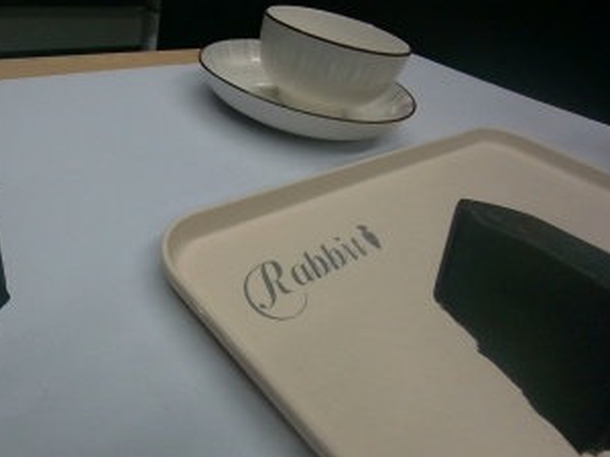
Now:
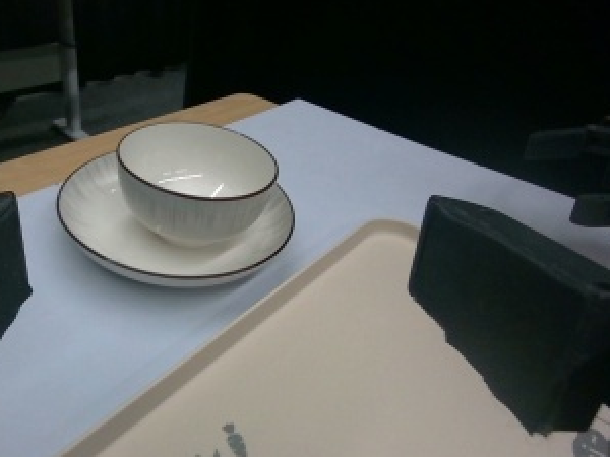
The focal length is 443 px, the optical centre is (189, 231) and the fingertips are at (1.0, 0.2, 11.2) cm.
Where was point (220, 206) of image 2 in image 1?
[362, 58]
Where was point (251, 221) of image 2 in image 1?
[381, 89]
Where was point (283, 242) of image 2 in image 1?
[406, 115]
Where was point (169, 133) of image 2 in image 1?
[308, 13]
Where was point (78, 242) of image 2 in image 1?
[220, 80]
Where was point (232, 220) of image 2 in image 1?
[369, 77]
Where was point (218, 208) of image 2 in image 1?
[360, 60]
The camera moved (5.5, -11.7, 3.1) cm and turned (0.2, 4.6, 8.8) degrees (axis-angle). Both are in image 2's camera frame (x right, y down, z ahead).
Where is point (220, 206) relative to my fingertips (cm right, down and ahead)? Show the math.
Match in image 1: (362, 58)
Lens distortion: small
With the camera's turn undone = (362, 58) rotated by (-0.2, -4.6, -8.8) degrees = (295, 43)
Shift in y = 43 - 206 = -163 px
Pixels from centre = 43 - 231 = -188 px
Depth = (focal length * move down - pixels from centre * move ahead) / shift = (443 * (-11.7) - (-188) * 3.1) / (-163) = (-5183.1 - (-582.8)) / (-163) = -4600.3 / (-163) = 28.2 cm
Right of the camera = (x - centre x) * depth / focal length = (220 - 189) * 28.2 / 443 = 2.0 cm
Down from the camera = (y - centre y) * depth / focal length = (206 - 231) * 28.2 / 443 = -1.6 cm
From the fingertips = (right, down, depth) - fingertips = (2.0, -1.6, 28.2) - (1.0, 0.2, 11.2) = (1.0, -1.8, 17.0) cm
If I closed now, would that point be between the fingertips? no
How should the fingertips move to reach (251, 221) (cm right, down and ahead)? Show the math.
Match in image 1: (381, 89)
Lens distortion: small
With the camera's turn undone = (381, 89) rotated by (-0.2, -4.6, -8.8) degrees = (317, 71)
Shift in y = 71 - 221 = -150 px
Pixels from centre = 71 - 231 = -160 px
Depth = (focal length * move down - pixels from centre * move ahead) / shift = (443 * (-11.7) - (-160) * 3.1) / (-150) = (-5183.1 - (-496)) / (-150) = -4687.1 / (-150) = 31.2 cm
Right of the camera = (x - centre x) * depth / focal length = (251 - 189) * 31.2 / 443 = 4.4 cm
Down from the camera = (y - centre y) * depth / focal length = (221 - 231) * 31.2 / 443 = -0.7 cm
From the fingertips = (right, down, depth) - fingertips = (4.4, -0.7, 31.2) - (1.0, 0.2, 11.2) = (3.4, -0.9, 20.0) cm
If I closed now, would that point be between the fingertips? no
